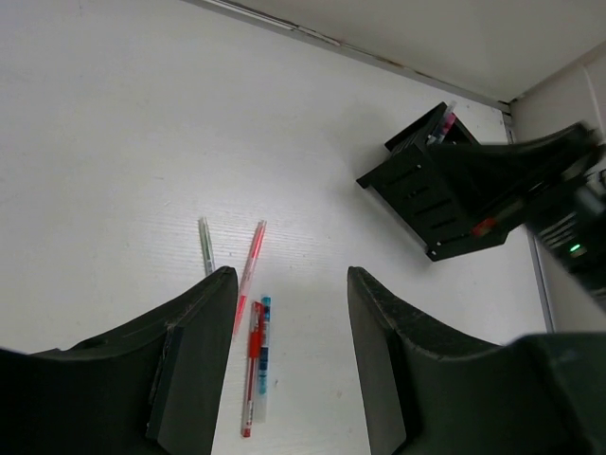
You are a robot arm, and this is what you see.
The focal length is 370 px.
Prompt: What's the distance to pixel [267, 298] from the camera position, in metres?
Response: It's 0.458 meters away.

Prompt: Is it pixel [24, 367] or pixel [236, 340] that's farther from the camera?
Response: Farther: pixel [236, 340]

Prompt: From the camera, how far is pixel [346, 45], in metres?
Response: Depth: 0.649 meters.

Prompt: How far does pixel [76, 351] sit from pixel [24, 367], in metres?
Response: approx 0.028 meters

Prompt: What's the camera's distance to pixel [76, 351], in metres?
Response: It's about 0.068 meters away.

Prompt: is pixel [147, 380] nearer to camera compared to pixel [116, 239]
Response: Yes.

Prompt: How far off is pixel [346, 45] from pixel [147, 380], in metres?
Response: The distance is about 0.690 meters.

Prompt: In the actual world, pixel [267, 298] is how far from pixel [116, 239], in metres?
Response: Somewhere around 0.183 meters.

